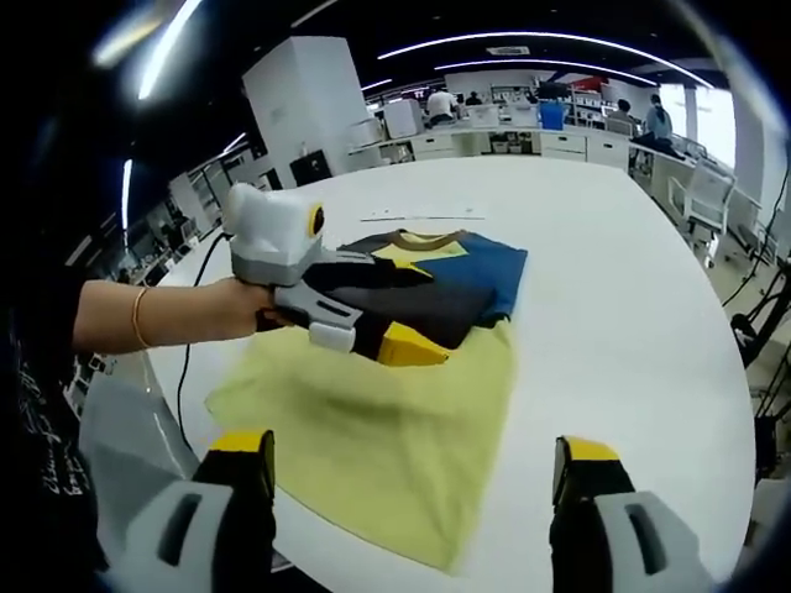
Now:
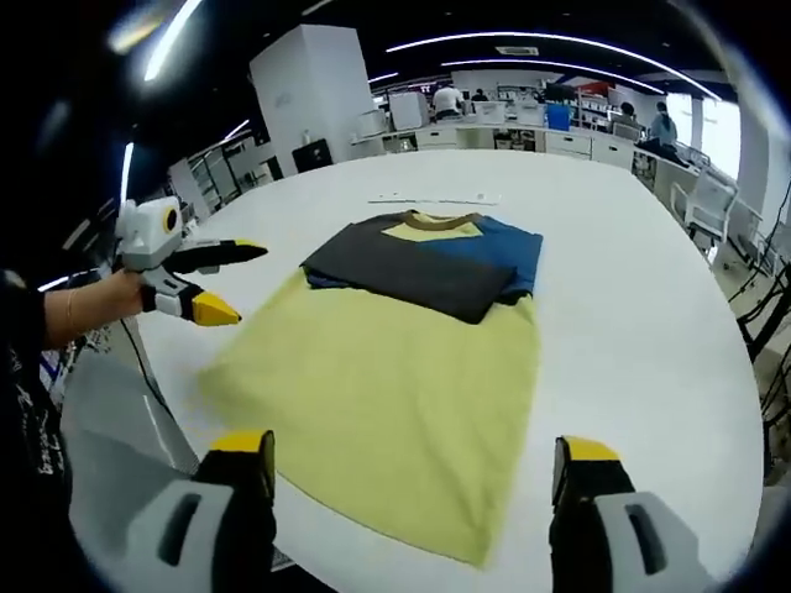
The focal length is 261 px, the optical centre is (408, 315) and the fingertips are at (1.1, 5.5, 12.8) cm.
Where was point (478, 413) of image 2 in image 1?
[453, 433]
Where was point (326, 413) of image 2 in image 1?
[318, 431]
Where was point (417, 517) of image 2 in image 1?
[394, 525]
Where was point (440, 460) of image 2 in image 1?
[416, 475]
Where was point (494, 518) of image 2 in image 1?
[463, 529]
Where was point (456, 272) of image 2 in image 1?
[438, 297]
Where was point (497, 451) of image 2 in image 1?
[470, 468]
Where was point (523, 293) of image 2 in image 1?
[501, 316]
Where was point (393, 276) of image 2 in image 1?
[380, 301]
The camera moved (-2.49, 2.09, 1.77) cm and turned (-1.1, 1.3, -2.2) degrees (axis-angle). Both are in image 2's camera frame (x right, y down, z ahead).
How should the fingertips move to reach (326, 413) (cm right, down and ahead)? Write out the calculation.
Match in image 1: (318, 431)
Lens distortion: too large to triangulate
Estimated depth ~ 20.5 cm
Right of the camera ~ -7.0 cm
Down from the camera ~ 8.4 cm
Offset = (right, down, depth) - fingertips = (-7.0, 8.4, 20.5) - (1.1, 5.5, 12.8) = (-8.1, 2.9, 7.7) cm
Would closing now pinch that exact spot? no
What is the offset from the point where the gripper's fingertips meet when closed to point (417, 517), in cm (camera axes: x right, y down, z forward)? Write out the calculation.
Match in image 1: (394, 525)
Lens distortion: too large to triangulate
Estimated depth ~ 13.4 cm
Right of the camera ~ 0.6 cm
Down from the camera ~ 13.3 cm
Offset = (right, down, depth) - fingertips = (0.6, 13.3, 13.4) - (1.1, 5.5, 12.8) = (-0.5, 7.8, 0.6) cm
Would closing now pinch that exact spot? no
